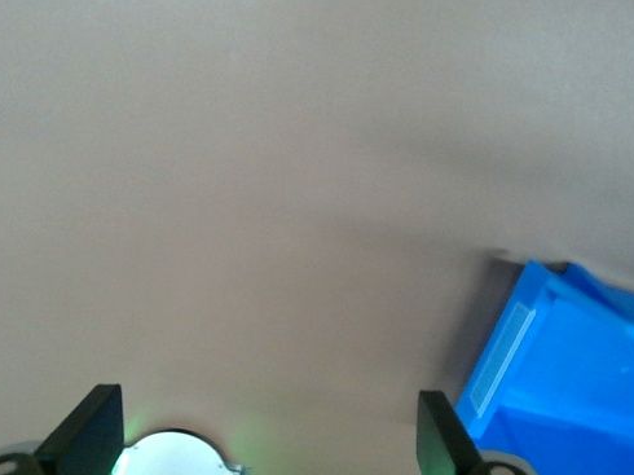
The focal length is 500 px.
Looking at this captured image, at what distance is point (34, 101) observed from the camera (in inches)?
21.85

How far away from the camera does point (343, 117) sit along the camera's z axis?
55.7 cm

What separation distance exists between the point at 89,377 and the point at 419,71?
589 mm

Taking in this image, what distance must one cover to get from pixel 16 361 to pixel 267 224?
41.4cm

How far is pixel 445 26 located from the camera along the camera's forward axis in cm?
52.1

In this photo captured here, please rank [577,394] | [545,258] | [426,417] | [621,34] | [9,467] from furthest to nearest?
[577,394]
[545,258]
[621,34]
[426,417]
[9,467]

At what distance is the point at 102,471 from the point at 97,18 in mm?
518

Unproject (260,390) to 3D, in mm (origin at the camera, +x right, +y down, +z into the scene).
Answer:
(-78, 211, 692)

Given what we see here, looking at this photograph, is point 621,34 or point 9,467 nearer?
point 9,467

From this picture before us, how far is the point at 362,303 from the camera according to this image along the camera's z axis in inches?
25.17

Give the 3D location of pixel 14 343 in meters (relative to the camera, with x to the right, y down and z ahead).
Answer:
(-0.416, 0.146, 0.674)

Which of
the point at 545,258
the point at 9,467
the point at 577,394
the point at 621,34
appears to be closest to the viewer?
the point at 9,467

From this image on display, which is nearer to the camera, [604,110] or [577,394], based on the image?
[604,110]

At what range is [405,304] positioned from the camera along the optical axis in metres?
0.64

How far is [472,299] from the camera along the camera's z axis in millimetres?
634

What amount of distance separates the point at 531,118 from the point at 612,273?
22.3 centimetres

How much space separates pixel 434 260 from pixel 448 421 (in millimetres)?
497

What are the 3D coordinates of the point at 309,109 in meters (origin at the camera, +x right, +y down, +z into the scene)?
(-0.008, -0.142, 0.555)

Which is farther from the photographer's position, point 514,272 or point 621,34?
point 514,272

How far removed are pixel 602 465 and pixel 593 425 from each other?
0.06m

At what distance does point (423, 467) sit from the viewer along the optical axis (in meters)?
0.14

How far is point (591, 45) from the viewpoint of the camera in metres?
0.53

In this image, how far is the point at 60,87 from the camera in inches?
21.62
